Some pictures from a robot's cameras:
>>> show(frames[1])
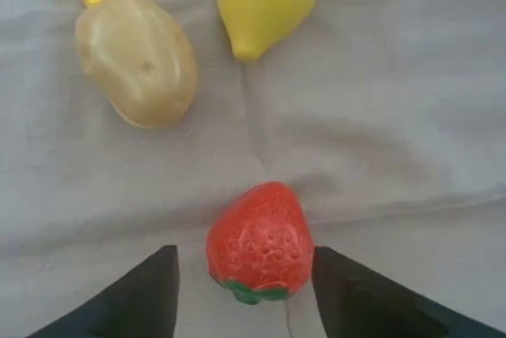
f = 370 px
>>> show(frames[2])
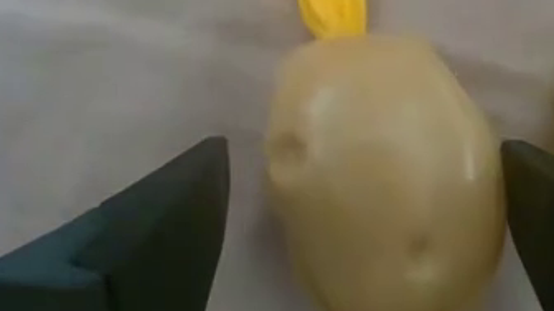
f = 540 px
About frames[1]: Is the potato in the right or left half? left
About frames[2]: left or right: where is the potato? right
